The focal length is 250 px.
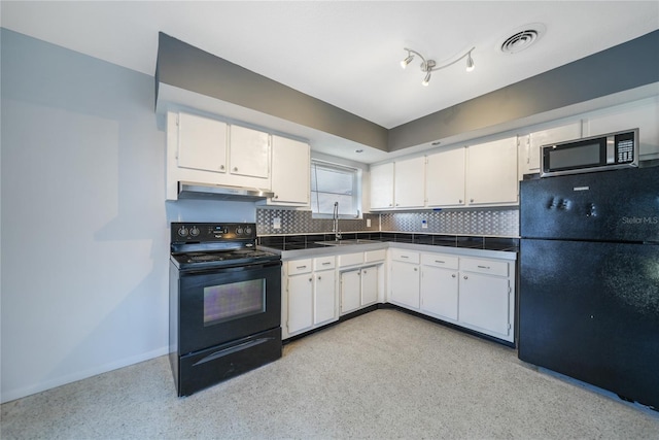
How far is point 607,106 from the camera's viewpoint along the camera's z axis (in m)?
2.02

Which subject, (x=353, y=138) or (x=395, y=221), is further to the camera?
(x=395, y=221)

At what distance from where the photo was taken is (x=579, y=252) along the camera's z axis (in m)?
1.80

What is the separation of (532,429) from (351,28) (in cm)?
271

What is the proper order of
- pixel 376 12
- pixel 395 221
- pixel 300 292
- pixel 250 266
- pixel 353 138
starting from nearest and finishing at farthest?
pixel 376 12 → pixel 250 266 → pixel 300 292 → pixel 353 138 → pixel 395 221

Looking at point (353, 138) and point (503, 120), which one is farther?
point (353, 138)

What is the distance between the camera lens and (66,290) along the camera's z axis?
1854 millimetres

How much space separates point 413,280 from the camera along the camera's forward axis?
307 cm

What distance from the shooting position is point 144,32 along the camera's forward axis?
169 centimetres

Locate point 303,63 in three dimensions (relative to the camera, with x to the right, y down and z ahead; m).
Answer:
(-0.21, -1.27, 2.02)

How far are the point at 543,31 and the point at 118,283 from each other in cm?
364

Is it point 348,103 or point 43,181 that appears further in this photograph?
point 348,103

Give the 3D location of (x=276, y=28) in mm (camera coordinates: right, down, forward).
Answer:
(-354, -1277, 1657)

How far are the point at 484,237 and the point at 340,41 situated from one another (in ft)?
8.59

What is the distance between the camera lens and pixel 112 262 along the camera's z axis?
2010mm

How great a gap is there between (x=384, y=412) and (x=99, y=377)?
84.4 inches

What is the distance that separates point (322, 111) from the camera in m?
2.62

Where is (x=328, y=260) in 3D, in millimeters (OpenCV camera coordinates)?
(-6, 438, 2711)

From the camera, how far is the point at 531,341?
202 cm

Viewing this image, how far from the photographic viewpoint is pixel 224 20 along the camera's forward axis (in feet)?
5.23

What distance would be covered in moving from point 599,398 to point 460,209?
6.56ft

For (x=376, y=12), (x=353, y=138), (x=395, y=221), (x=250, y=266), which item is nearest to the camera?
(x=376, y=12)

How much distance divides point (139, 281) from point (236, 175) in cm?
122
